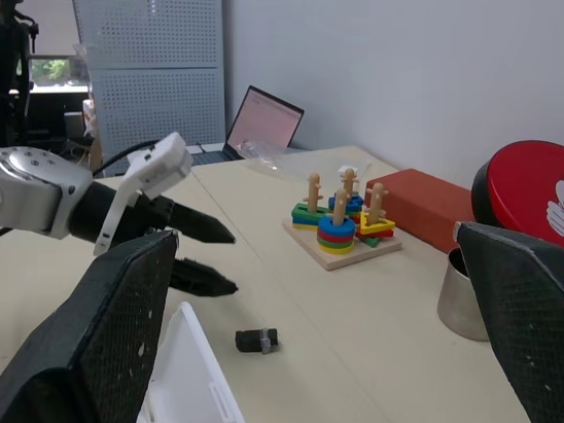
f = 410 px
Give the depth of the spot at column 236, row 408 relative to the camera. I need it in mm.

That's 218 mm.

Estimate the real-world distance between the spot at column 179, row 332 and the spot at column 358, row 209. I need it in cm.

It comes to 37.0 cm.

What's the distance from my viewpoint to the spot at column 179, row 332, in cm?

It's about 29.0 cm away.

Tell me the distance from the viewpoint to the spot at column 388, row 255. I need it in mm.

Estimated at 556 mm.

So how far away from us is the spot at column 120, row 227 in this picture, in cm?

It's roughly 31.4 cm from the lens.

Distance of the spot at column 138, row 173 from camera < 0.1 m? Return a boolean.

False

